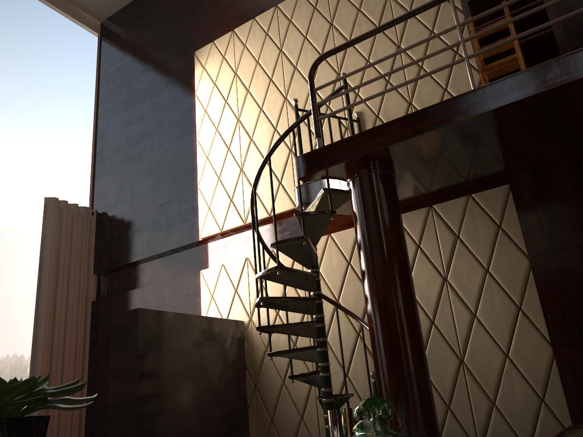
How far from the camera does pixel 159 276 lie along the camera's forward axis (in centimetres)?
556

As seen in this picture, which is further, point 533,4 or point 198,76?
point 198,76

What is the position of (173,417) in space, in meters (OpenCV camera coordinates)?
(-0.86, 1.45, 3.68)

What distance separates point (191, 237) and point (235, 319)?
43.8 inches

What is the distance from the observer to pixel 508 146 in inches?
126

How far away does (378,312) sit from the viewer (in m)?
2.95

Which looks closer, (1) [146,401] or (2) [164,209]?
(1) [146,401]

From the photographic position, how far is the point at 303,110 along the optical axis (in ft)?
13.9

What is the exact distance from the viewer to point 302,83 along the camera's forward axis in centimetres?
498

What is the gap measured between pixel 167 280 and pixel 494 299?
3.31 m

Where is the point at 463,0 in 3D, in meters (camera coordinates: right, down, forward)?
(1.33, -1.69, 3.92)

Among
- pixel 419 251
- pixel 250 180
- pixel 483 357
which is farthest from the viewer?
pixel 250 180

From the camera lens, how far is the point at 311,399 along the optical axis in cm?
409

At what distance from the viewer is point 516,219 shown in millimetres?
3560

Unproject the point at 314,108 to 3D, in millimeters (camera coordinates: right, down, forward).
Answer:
(160, -763, 3498)

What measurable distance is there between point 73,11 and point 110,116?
5.65ft

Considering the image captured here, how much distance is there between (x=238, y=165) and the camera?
17.0 ft

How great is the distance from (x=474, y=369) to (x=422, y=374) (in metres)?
0.86

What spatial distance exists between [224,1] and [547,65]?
14.3ft

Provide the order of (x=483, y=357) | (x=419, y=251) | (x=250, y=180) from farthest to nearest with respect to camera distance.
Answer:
(x=250, y=180)
(x=419, y=251)
(x=483, y=357)

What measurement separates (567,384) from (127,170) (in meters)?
5.13

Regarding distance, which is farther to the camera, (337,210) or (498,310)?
(337,210)

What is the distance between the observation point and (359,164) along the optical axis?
10.7 feet
